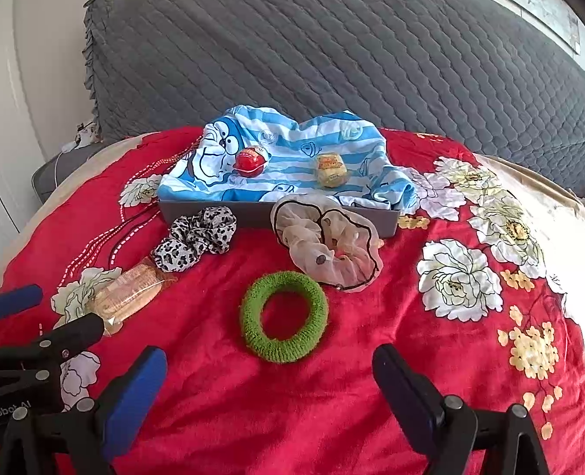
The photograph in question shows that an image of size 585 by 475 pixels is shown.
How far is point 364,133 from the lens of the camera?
1.343 feet

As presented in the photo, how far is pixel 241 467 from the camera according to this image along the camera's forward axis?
115mm

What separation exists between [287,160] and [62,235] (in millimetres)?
400

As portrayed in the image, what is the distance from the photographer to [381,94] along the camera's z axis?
60.9 centimetres

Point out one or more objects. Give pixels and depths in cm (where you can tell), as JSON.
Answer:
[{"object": "green scrunchie", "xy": [285, 316], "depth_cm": 21.6}, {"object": "sheer beige scrunchie", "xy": [328, 245]}]

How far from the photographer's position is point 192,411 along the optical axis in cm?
14.8

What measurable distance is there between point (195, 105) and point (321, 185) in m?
0.528

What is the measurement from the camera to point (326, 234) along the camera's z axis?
10.13 inches

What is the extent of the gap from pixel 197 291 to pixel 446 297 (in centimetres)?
24.5

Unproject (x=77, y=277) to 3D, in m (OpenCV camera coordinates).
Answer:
(-0.268, 0.041, 0.251)

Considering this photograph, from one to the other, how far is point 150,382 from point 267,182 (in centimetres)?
33.4

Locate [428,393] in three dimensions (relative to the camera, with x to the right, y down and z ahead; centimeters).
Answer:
(4.7, 5.0, 7.0)

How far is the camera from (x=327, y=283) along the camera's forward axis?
22.4cm

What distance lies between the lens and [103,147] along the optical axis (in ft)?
2.374

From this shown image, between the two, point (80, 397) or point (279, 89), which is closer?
point (80, 397)

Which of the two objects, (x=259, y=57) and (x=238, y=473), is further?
(x=259, y=57)

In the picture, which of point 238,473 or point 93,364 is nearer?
point 238,473

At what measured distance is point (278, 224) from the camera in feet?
0.824
